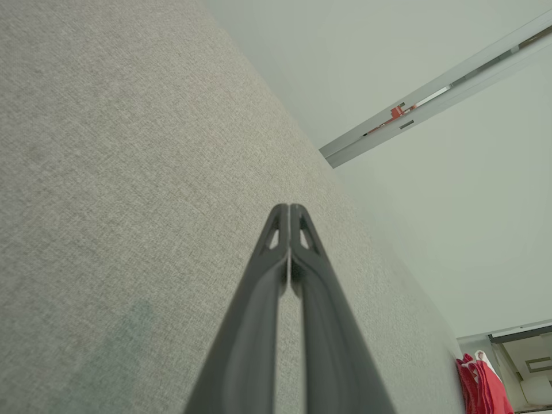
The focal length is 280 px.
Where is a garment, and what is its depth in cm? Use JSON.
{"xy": [482, 388], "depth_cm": 46.1}
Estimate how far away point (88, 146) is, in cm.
15.8
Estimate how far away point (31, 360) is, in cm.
10.9
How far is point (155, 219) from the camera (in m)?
0.171
